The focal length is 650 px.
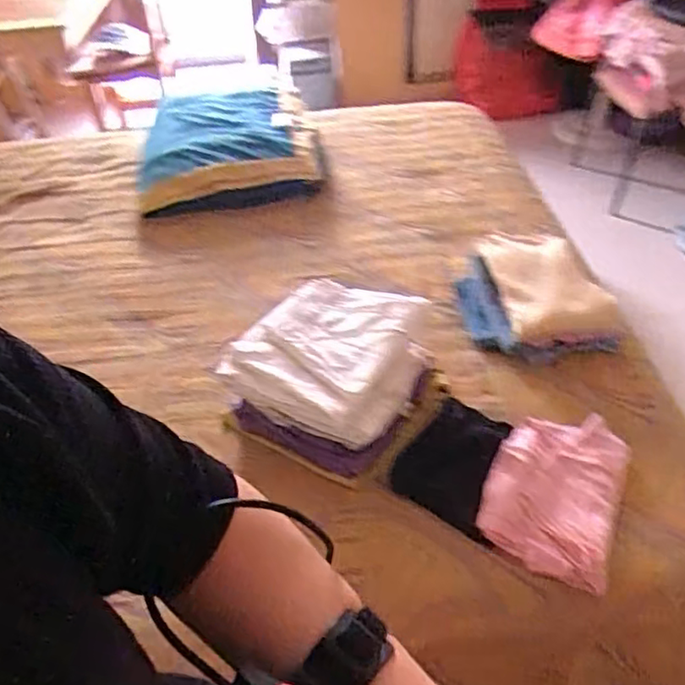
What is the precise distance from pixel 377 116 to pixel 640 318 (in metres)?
1.168

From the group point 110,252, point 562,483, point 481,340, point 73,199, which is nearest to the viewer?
point 562,483

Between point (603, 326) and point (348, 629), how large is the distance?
1.000m

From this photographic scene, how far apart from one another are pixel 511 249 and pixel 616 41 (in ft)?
4.802

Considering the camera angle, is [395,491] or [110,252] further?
[110,252]

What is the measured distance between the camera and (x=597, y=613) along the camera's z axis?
908 millimetres

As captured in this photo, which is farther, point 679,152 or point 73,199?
point 679,152

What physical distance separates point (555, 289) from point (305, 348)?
0.500 metres

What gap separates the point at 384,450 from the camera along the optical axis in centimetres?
106.1

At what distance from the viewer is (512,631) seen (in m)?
0.948

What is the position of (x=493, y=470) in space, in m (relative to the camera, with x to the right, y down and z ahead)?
(0.240, 0.203, 1.026)

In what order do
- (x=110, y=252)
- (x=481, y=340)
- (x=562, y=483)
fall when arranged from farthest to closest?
(x=110, y=252) > (x=481, y=340) > (x=562, y=483)

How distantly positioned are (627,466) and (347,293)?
556mm

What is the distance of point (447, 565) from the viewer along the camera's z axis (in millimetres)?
974

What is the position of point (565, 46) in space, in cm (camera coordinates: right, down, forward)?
(86.3, -114.5, 250.2)

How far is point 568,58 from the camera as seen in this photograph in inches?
99.56

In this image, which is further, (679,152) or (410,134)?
(679,152)

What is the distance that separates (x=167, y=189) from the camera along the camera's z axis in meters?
1.738

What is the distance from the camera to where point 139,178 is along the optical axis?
5.883ft

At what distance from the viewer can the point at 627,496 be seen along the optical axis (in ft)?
3.354

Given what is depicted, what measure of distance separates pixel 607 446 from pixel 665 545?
0.169m

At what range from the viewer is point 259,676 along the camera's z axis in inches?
13.35

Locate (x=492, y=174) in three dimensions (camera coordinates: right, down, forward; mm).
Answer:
(404, -452, 1740)
